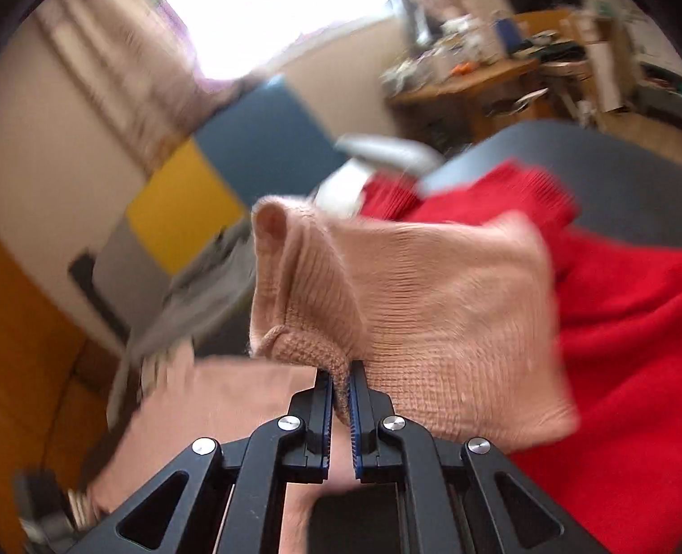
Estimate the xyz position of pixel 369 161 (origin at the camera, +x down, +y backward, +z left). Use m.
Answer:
(-0.342, -0.766, -0.083)

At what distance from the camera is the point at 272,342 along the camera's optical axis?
106 mm

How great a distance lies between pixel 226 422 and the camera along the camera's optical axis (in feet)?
0.967

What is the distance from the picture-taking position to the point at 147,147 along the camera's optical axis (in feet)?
2.705

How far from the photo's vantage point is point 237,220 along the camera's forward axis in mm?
931

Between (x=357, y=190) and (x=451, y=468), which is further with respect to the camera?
(x=357, y=190)

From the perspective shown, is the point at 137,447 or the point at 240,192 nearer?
the point at 137,447

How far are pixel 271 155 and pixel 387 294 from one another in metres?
0.916

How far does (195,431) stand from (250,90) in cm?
107.4

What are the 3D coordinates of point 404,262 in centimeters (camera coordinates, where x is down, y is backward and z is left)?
(-0.8, -15.3, -3.6)

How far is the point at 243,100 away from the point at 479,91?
2.859ft

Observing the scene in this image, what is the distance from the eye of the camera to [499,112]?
838 mm

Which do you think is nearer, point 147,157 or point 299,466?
point 299,466

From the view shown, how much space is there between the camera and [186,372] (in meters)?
0.431

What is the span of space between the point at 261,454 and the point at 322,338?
57mm

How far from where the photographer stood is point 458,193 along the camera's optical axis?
1.055 feet

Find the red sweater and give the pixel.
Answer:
(629,340)

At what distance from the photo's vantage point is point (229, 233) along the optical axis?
88.8 centimetres
